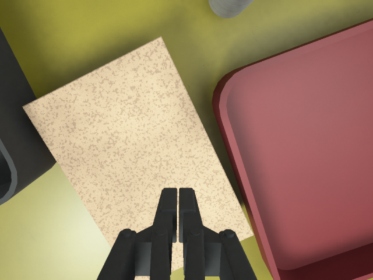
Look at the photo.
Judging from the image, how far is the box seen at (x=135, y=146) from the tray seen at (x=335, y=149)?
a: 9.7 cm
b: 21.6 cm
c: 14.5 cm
b
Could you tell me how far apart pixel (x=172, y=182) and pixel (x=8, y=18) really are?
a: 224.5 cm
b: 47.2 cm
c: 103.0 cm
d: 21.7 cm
d
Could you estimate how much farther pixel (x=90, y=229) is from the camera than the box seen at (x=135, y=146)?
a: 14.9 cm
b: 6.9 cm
b
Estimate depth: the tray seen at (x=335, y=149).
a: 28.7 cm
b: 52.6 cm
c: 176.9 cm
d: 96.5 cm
a
